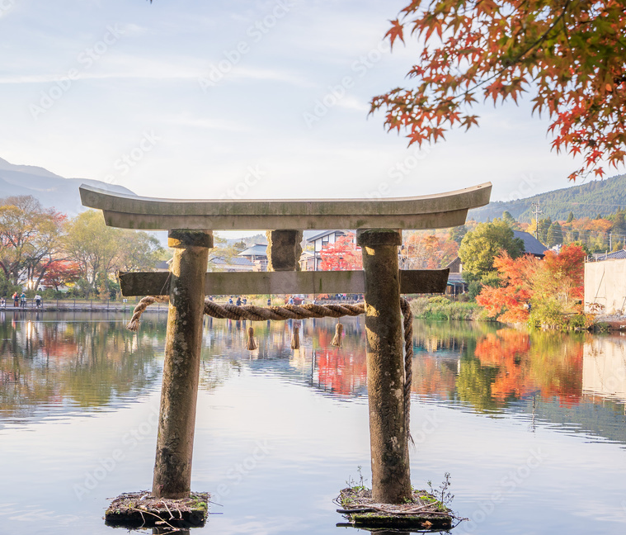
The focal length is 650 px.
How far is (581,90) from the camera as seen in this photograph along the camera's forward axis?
457 centimetres

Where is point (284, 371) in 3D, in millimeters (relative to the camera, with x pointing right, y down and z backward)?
(-759, 2822, -17482)

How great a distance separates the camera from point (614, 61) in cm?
416

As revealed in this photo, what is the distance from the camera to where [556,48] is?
410 centimetres

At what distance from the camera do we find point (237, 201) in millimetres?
5418

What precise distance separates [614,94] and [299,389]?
1056cm

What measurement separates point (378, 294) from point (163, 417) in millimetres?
2097

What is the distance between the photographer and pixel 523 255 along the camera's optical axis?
145 feet

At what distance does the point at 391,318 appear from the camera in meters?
5.52

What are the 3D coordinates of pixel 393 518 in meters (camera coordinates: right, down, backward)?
(0.68, 2.12, -5.45)

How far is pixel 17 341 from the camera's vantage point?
22811mm

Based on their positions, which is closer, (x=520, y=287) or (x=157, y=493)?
(x=157, y=493)

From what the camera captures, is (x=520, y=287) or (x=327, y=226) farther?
(x=520, y=287)

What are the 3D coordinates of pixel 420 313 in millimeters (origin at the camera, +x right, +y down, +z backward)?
(7507, 3225, -45790)

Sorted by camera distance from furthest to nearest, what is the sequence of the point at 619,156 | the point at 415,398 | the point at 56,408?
the point at 415,398, the point at 56,408, the point at 619,156

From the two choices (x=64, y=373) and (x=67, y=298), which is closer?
(x=64, y=373)

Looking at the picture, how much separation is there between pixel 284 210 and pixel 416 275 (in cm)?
135

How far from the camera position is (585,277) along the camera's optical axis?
39095 mm

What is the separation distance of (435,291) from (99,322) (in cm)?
3199

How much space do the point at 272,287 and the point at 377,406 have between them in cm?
136

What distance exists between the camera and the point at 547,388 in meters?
14.6

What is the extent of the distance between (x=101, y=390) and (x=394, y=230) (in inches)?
373

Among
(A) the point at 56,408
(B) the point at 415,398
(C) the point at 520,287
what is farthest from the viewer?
(C) the point at 520,287
